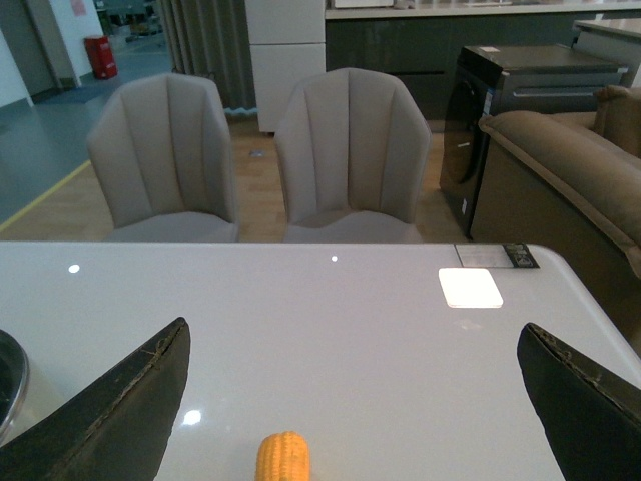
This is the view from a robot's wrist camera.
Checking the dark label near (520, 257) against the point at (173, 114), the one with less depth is the dark label near (520, 257).
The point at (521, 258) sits 28.5 inches from the camera.
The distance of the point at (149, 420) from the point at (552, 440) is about 3.4 inches.
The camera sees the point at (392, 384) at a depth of 20.1 inches.
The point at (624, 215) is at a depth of 38.3 inches.
